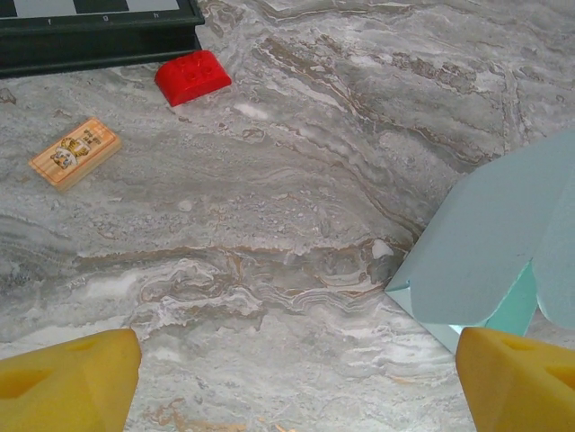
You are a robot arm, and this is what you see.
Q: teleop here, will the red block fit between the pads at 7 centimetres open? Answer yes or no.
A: yes
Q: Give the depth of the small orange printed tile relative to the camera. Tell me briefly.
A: Looks like 26.9 centimetres.
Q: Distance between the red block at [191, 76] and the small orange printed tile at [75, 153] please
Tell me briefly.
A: Straight line: 11.7 centimetres.
